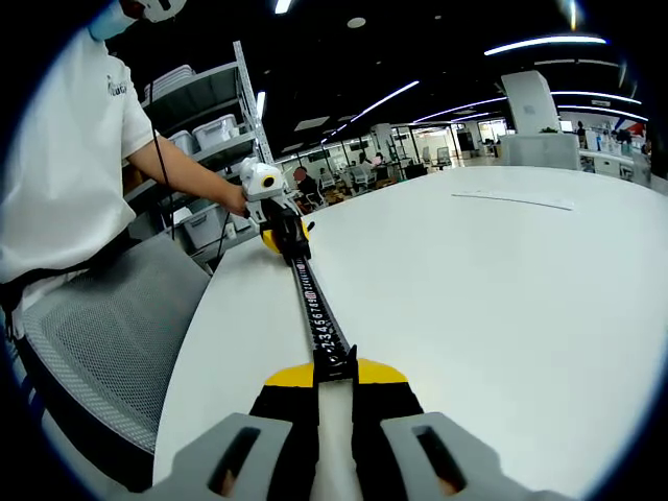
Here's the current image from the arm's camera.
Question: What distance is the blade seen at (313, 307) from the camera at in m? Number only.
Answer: 0.183

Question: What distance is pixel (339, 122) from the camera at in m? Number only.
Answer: 5.268

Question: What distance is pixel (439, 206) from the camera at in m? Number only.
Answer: 0.408

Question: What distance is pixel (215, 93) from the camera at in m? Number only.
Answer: 1.090

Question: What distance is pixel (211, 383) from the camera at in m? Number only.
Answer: 0.143

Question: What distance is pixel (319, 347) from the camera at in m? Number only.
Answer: 0.130

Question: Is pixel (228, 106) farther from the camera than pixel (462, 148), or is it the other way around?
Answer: pixel (462, 148)

